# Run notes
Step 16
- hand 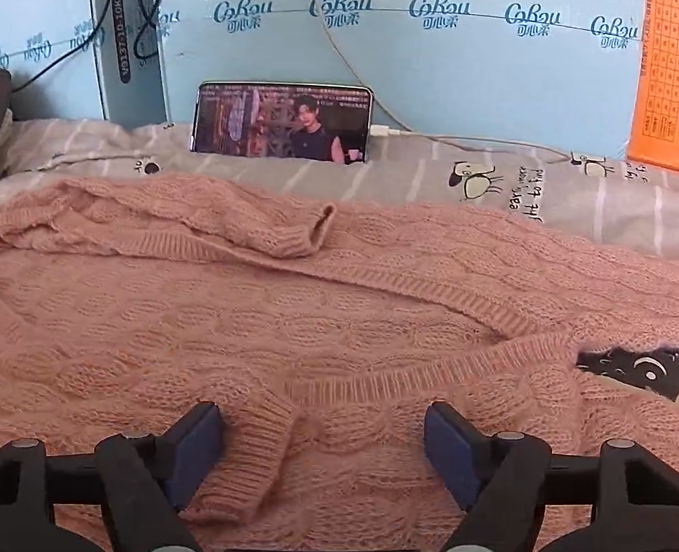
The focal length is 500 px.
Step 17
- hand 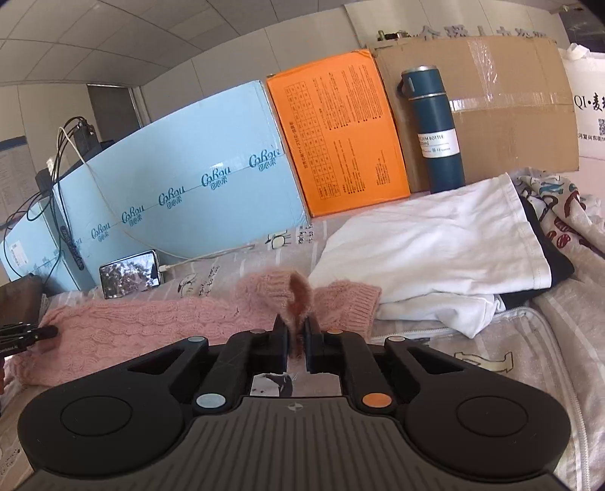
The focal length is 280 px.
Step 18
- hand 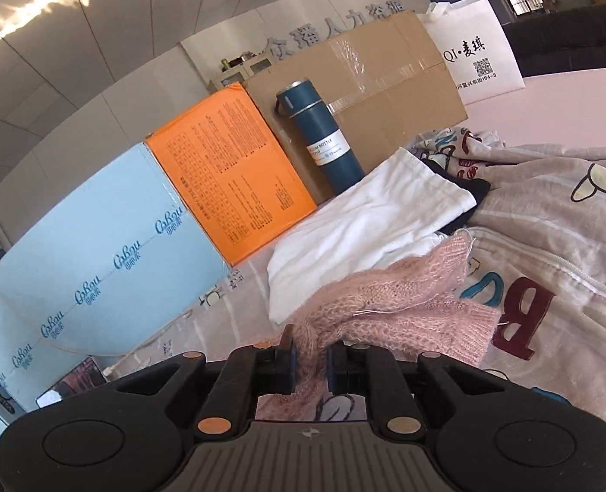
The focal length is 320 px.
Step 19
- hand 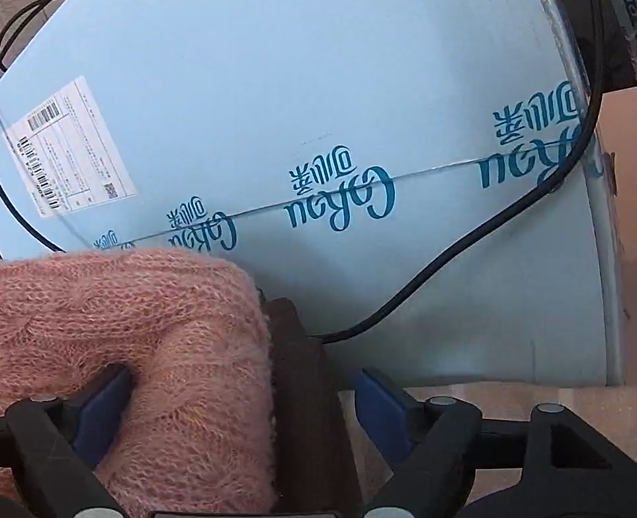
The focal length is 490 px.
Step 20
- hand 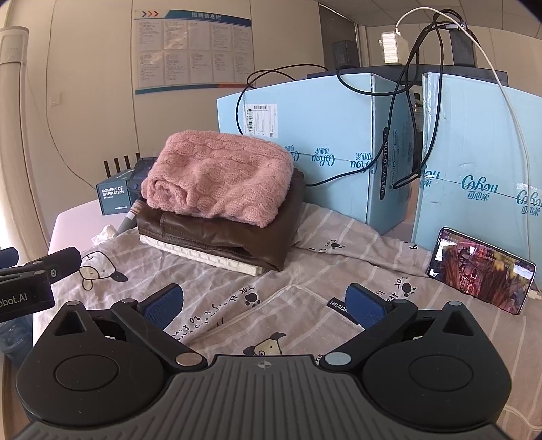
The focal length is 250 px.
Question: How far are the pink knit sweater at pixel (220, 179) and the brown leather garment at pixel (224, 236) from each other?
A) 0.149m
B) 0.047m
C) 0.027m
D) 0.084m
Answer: D

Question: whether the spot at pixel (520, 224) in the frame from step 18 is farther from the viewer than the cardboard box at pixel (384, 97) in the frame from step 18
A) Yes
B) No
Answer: B

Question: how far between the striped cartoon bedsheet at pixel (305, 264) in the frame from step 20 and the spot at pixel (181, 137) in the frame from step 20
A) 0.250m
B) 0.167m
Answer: A

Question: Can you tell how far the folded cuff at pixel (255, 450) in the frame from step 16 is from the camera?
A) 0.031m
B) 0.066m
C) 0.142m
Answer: C

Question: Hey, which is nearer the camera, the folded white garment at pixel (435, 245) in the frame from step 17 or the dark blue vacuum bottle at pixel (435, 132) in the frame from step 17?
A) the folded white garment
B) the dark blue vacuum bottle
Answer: A

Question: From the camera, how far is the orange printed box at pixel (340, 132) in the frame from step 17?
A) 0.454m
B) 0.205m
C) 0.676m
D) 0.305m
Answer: A

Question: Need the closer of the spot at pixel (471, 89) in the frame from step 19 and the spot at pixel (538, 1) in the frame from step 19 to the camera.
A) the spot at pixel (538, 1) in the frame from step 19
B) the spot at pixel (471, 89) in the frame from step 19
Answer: A

